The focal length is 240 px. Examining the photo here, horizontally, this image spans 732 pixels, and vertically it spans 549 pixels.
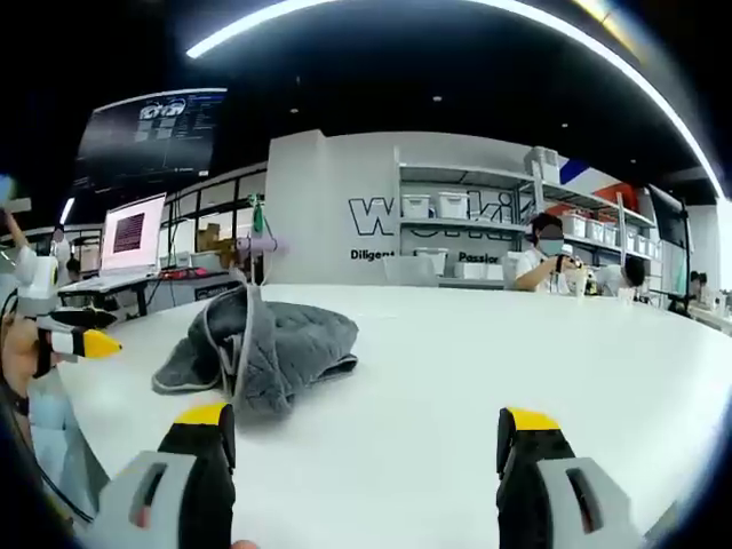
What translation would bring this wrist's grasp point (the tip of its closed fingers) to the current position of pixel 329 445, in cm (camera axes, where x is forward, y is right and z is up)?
(4.6, -4.3, -7.3)

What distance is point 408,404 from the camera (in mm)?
238

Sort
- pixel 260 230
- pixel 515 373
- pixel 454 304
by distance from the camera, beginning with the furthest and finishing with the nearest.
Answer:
pixel 260 230 > pixel 454 304 > pixel 515 373

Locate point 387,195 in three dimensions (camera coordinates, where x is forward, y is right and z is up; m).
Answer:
(2.702, 0.236, 1.180)

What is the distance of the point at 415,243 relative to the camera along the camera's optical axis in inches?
107.49

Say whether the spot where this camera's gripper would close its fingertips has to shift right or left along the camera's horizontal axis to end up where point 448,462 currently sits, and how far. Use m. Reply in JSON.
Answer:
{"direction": "right", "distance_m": 0.053}

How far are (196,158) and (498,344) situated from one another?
0.949 metres

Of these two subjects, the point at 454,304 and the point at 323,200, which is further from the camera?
the point at 323,200

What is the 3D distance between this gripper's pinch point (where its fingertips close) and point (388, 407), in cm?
12.4

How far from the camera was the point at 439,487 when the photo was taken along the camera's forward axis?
0.123 metres

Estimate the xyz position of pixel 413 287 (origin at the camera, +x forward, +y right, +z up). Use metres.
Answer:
(1.178, 0.228, 0.030)

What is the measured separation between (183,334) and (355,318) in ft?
1.373

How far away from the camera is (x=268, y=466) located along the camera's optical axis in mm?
140

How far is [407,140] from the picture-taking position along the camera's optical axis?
255.9 centimetres

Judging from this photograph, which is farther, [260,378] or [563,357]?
[563,357]

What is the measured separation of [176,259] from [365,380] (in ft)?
9.933

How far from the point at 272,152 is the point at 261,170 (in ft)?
2.533

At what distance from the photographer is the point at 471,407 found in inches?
8.66

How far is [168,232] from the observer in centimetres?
371.4

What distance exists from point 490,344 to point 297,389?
347 millimetres

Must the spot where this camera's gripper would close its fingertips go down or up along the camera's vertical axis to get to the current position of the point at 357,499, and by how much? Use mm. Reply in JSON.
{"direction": "down", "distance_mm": 82}

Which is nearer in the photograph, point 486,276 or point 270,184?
point 486,276

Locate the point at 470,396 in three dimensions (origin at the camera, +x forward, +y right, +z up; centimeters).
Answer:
(24.3, 12.0, -11.9)

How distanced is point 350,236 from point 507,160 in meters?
2.328

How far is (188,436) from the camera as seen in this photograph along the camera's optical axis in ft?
0.214

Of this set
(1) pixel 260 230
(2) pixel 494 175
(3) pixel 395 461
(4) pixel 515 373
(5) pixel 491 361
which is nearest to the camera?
(3) pixel 395 461

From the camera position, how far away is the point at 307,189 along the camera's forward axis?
2720 millimetres
